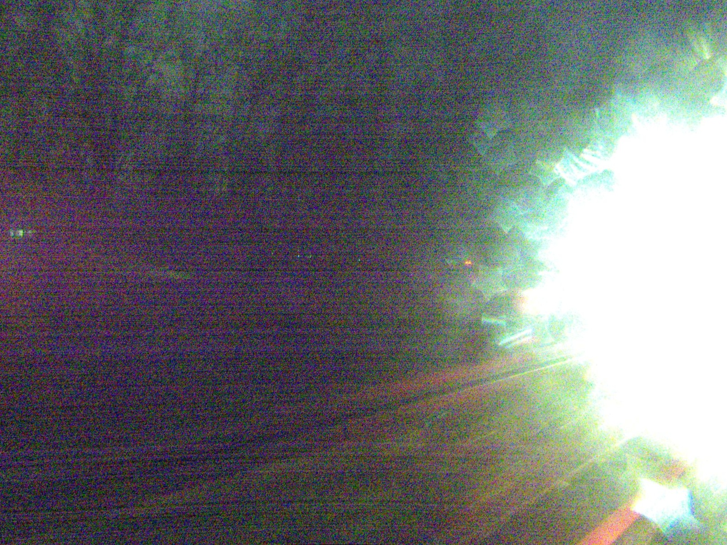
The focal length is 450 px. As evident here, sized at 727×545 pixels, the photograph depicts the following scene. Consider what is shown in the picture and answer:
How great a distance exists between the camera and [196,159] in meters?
6.20

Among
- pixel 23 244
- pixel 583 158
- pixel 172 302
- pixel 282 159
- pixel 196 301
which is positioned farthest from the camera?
pixel 583 158

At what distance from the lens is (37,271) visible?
3613 millimetres

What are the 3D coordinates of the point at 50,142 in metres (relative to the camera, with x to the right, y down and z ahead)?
(-2.63, -1.05, 3.66)

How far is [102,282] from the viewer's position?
3822mm

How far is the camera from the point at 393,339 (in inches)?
405

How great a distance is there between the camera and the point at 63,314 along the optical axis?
142 inches

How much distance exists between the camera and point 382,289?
634cm

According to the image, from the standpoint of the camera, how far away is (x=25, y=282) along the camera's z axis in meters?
3.97

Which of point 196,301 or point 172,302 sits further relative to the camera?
point 196,301

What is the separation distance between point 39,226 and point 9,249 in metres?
0.55

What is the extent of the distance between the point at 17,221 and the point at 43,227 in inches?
7.9

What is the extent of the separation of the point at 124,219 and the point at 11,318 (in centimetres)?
122

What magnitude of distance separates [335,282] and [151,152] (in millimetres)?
2671

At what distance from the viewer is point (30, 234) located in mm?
3472

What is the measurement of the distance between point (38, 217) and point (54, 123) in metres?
0.76

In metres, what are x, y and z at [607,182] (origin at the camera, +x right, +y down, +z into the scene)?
(19.38, -6.89, 36.82)

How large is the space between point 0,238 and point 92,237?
66 cm

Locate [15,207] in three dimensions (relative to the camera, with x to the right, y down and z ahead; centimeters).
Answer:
(-269, -48, 336)

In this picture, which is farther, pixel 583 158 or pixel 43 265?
pixel 583 158

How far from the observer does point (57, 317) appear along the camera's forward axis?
3294mm

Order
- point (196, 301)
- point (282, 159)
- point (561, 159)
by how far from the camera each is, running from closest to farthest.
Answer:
point (196, 301) < point (282, 159) < point (561, 159)

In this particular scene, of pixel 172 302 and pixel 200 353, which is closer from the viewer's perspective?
pixel 172 302
